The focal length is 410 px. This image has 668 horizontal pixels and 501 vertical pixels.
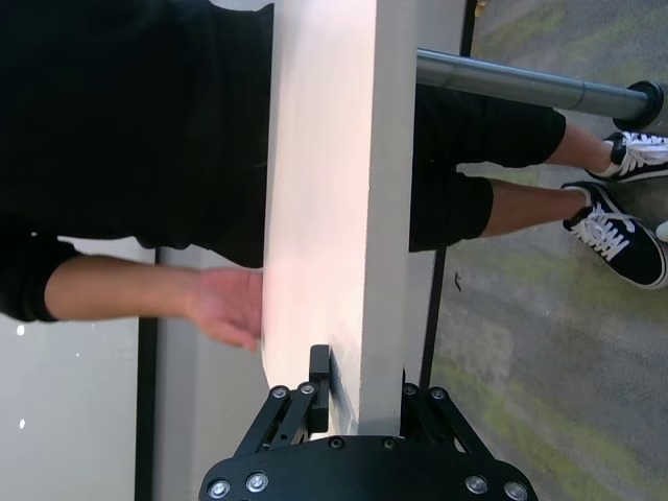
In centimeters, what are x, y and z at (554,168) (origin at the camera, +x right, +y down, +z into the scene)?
(58.3, -22.3, 105.2)

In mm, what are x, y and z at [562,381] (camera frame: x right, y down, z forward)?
(573, 312, 1001)

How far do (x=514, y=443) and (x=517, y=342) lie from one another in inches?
11.11

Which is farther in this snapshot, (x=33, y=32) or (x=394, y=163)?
(x=33, y=32)

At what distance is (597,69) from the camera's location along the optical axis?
3.090 ft

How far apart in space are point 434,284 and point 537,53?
0.82m

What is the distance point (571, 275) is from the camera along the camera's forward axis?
0.99m

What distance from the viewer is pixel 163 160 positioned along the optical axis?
19.11 inches

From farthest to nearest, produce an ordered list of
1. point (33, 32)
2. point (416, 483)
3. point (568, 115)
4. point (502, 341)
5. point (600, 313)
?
1. point (502, 341)
2. point (568, 115)
3. point (600, 313)
4. point (33, 32)
5. point (416, 483)

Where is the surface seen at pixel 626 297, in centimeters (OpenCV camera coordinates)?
(62.5, 9.1, 85.2)

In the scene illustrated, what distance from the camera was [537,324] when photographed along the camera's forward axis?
108.7cm

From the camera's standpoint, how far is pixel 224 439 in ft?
4.68

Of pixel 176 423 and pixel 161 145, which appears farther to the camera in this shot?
pixel 176 423

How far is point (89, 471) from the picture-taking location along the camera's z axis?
51.56 inches

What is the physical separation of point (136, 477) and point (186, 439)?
0.640ft

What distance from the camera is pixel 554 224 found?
1.05 meters

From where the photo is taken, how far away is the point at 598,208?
0.84m

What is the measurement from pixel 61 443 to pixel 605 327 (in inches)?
61.38

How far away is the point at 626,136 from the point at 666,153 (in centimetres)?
8.1

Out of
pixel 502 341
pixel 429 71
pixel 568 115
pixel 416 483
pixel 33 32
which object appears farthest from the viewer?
pixel 502 341

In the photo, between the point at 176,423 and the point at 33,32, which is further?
the point at 176,423

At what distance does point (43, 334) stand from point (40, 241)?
872mm

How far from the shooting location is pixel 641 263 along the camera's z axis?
2.515ft
